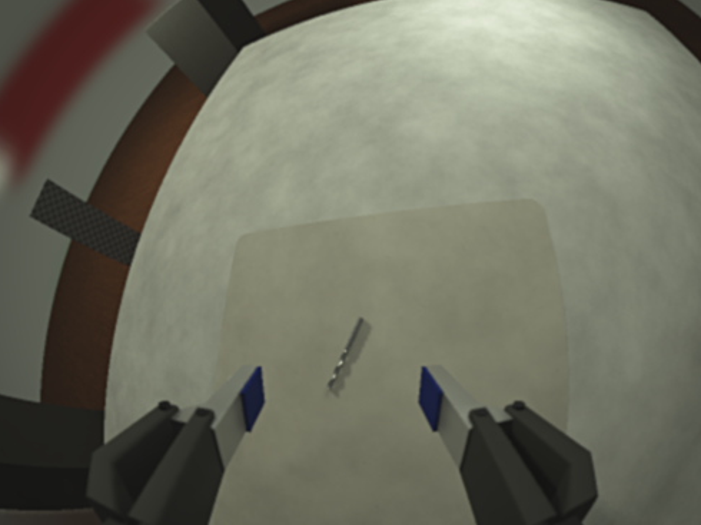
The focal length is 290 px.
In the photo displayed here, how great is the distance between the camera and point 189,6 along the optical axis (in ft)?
3.619

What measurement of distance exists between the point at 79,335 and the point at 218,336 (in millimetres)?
2719

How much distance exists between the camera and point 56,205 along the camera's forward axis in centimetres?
91.3

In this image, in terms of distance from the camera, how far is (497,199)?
0.193 m

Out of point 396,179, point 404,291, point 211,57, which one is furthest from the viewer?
point 211,57

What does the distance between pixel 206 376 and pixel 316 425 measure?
11.8 centimetres

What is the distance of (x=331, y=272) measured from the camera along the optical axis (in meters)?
0.219

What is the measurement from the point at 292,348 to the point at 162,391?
0.176 m

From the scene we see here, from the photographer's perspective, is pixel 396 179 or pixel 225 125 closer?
pixel 396 179

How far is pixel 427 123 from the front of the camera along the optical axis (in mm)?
241

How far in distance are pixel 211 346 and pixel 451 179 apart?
0.255m

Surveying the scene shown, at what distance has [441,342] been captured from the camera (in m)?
0.173

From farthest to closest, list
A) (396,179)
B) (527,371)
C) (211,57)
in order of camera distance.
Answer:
1. (211,57)
2. (396,179)
3. (527,371)

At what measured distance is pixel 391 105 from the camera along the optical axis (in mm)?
266

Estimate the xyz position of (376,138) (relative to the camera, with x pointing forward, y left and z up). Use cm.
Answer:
(25.5, -2.5, 11.9)

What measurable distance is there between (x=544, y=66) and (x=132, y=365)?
613 millimetres

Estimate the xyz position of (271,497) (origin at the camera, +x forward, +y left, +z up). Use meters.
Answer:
(0.166, 0.061, -0.184)

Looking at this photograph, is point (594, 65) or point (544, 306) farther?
point (594, 65)

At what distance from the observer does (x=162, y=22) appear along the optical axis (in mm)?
1167

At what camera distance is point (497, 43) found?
25.6 cm

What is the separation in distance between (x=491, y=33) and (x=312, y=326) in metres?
0.424

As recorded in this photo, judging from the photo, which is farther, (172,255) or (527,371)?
(172,255)

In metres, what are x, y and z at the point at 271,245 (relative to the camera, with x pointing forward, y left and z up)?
(0.250, 0.071, 0.015)
